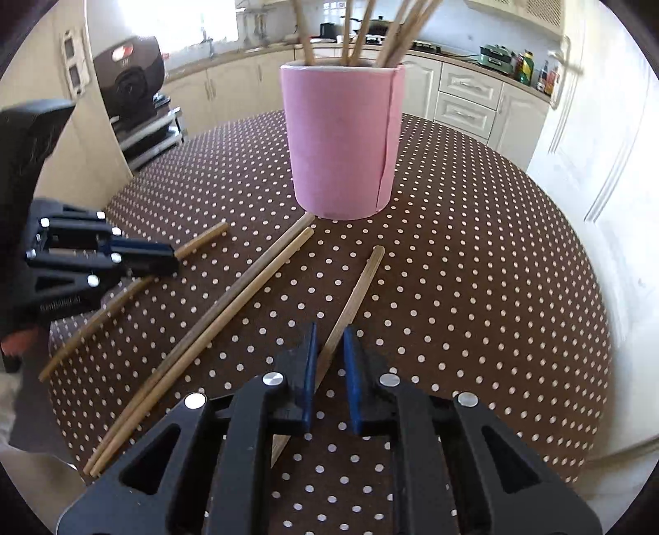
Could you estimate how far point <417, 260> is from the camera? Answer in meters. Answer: The camera is 0.157 meters from point <417, 260>.
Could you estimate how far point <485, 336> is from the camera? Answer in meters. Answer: The camera is 0.123 meters from point <485, 336>.
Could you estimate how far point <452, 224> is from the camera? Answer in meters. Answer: The camera is 0.178 meters from point <452, 224>.
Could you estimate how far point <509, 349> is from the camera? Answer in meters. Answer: The camera is 0.116 meters from point <509, 349>.
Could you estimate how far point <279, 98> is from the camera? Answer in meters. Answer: The camera is 1.697 meters from point <279, 98>.
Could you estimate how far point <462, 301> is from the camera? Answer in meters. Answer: The camera is 0.138 meters from point <462, 301>.
